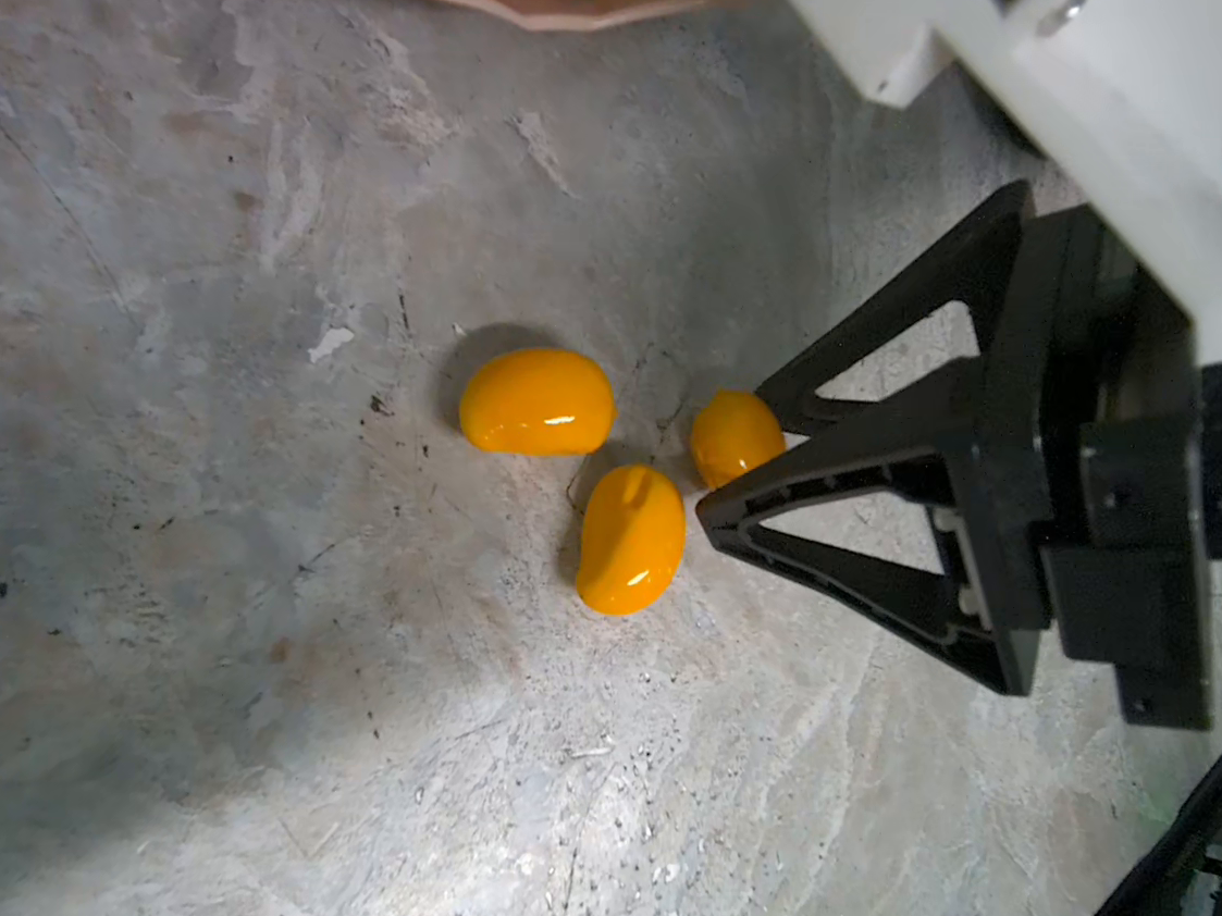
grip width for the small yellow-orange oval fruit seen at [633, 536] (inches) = 1
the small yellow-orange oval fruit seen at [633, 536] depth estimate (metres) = 0.19
